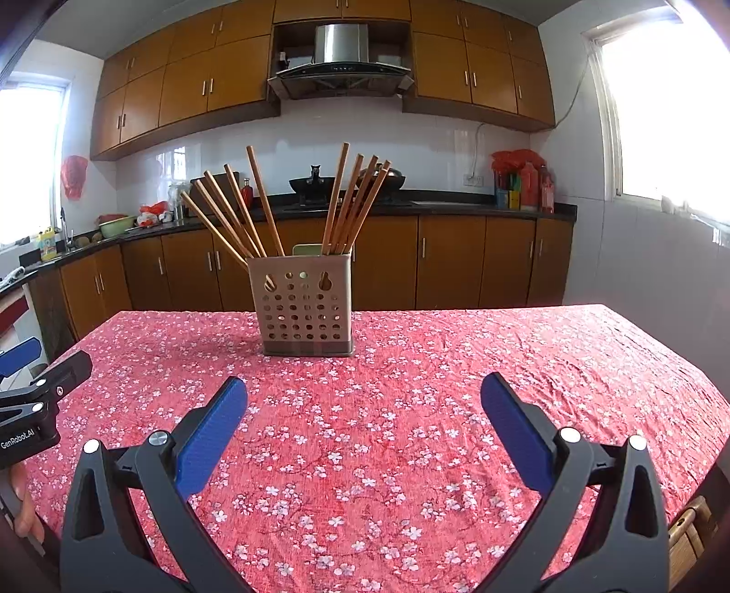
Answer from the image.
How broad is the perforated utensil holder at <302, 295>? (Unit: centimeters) I'd put it at 12.7 centimeters.
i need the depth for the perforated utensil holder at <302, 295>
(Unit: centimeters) I'd say 34.7 centimeters.
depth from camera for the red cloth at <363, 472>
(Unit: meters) About 0.206 meters from the camera.
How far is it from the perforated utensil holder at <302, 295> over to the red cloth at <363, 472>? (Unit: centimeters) approx 22.0 centimeters
